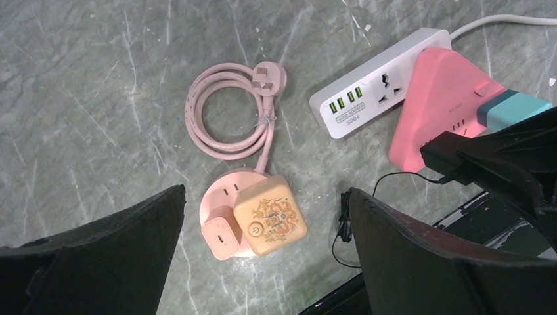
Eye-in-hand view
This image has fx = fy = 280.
Which way should I push the plug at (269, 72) to get it farther from the white power strip: left or right, from the camera's view?
left

If your gaze crosses the photo side to side and lands on the white power strip later than the plug, which edge is it heading toward, left or right?
right

